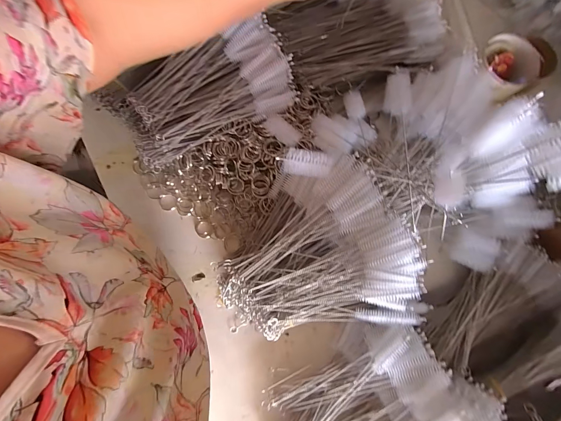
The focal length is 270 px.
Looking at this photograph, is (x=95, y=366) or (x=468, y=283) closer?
(x=95, y=366)

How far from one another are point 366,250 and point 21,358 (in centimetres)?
27.4

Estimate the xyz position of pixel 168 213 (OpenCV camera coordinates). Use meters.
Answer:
(-0.161, 0.004, 0.397)

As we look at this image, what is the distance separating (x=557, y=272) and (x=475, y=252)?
90mm

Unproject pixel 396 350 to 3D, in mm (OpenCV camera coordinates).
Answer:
(128, 154, 291)

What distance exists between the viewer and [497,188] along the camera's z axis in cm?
30.3

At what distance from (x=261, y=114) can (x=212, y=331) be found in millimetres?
298

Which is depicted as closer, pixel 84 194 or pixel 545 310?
pixel 84 194

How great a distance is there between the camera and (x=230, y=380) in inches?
14.36

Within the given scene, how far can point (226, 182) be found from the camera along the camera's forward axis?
386 millimetres

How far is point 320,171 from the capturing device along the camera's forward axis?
0.270 metres

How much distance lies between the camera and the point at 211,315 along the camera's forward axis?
0.373m

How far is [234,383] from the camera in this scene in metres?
0.365

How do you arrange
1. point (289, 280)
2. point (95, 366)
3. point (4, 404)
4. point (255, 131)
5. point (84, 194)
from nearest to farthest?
point (4, 404)
point (95, 366)
point (84, 194)
point (289, 280)
point (255, 131)

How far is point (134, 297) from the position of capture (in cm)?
22.3

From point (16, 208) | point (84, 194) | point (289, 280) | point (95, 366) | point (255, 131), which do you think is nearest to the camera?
point (95, 366)

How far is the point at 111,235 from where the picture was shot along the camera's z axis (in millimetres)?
251

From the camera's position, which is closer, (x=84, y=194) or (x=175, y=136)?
(x=84, y=194)

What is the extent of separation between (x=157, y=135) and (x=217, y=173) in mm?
93

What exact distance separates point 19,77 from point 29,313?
0.163 meters

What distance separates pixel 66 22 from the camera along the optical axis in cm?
21.8

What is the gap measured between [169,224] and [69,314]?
225 millimetres

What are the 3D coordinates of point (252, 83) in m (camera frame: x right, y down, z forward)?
(-0.036, -0.163, 0.347)
